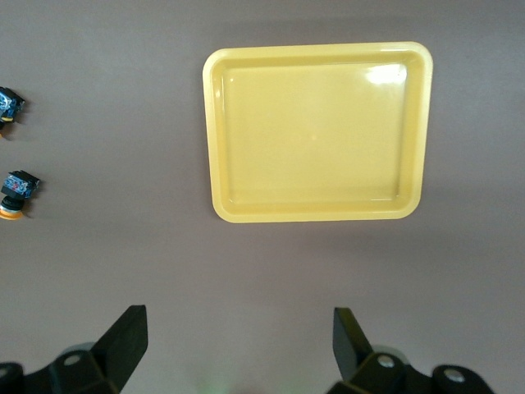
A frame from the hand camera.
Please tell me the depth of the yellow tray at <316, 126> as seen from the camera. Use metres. roughly 0.504 metres
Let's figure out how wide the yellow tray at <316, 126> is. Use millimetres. roughly 333 millimetres
